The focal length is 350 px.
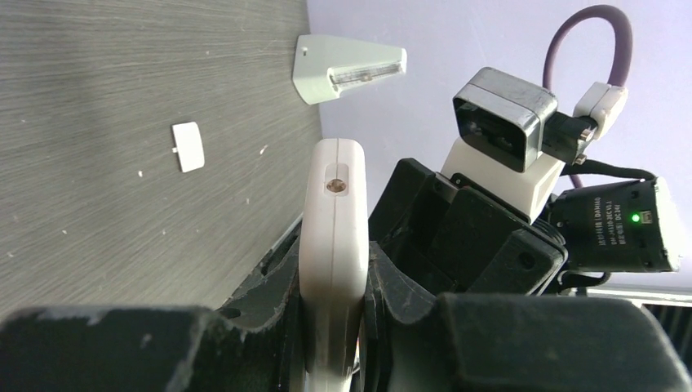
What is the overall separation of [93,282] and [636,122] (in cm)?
90.8

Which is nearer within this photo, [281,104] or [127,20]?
[127,20]

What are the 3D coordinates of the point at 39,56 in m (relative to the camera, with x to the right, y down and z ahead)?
(-0.206, -0.094, 0.234)

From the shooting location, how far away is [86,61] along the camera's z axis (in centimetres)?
26.4

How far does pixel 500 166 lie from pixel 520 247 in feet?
0.16

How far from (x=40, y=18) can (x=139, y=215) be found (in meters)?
0.16

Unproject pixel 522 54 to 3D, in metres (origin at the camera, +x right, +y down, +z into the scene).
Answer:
(0.350, -0.282, 0.692)

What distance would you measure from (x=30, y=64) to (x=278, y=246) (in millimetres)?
402

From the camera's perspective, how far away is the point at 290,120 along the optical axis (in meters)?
0.63

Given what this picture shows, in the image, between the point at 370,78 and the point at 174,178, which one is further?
the point at 370,78

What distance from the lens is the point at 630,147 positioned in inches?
28.05

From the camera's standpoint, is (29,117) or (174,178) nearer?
(29,117)

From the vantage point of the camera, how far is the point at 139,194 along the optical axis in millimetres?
314

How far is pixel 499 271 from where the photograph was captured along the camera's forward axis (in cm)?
16.7

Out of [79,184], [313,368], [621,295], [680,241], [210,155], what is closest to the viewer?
[313,368]

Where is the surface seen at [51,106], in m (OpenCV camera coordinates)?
(-0.204, -0.062, 0.242)

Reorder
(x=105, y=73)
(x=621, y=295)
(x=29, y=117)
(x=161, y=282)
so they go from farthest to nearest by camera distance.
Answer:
(x=621, y=295), (x=161, y=282), (x=105, y=73), (x=29, y=117)

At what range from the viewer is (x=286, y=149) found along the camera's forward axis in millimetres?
613

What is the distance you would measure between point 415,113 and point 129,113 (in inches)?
23.61

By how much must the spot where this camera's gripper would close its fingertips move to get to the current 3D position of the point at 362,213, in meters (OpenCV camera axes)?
(0.007, -0.014, -0.060)

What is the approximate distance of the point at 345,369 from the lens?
0.323 feet

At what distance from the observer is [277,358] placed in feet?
0.17

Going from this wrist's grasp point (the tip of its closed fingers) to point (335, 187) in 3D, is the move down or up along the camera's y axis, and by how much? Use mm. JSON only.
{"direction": "up", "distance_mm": 21}

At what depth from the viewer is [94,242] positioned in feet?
0.89

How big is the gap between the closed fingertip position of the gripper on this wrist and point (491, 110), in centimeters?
9.2

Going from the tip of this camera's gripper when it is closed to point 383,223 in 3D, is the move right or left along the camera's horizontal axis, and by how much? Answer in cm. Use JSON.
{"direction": "right", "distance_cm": 2.5}

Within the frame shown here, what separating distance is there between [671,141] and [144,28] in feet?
2.99
